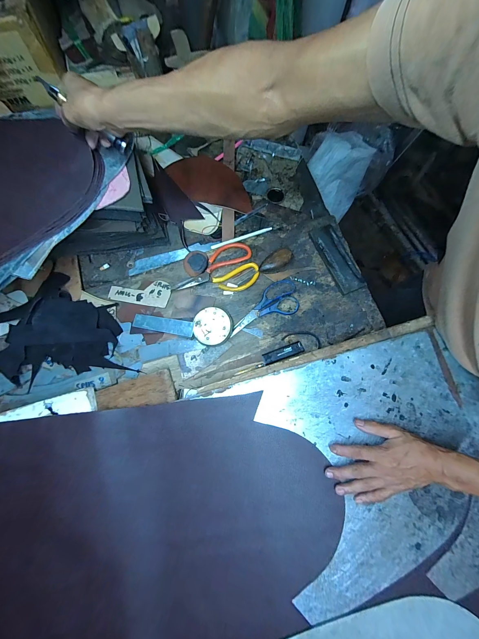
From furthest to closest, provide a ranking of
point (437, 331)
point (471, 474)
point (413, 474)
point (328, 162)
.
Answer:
point (328, 162)
point (437, 331)
point (413, 474)
point (471, 474)

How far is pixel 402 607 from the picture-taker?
14.06 inches

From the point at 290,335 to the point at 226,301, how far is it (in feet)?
0.483

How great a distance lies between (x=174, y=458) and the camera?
1.353 feet

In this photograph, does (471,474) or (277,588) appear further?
(277,588)

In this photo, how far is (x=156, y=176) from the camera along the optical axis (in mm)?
564

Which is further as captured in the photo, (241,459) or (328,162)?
(328,162)

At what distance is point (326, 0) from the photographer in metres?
0.995

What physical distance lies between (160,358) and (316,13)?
5.140 ft

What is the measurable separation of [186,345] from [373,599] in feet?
1.630

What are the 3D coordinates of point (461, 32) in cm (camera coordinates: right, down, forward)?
(13.6, -17.6, 14.5)

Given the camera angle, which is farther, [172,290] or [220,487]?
[172,290]

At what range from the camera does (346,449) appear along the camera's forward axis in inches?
15.44

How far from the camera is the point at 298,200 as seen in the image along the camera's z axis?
0.550m

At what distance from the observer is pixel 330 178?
2.835 feet

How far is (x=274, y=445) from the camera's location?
41.5 cm

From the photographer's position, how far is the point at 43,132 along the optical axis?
42.7 cm

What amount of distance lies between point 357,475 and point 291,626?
24.1cm

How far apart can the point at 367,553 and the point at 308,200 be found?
0.670 meters

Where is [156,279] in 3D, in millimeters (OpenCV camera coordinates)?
(-177, -85, 502)

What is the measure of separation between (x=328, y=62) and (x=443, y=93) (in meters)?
0.097

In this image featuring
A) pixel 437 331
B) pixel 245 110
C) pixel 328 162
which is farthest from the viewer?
pixel 328 162

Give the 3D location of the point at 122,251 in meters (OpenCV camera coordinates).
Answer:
(-0.262, -0.151, 0.532)
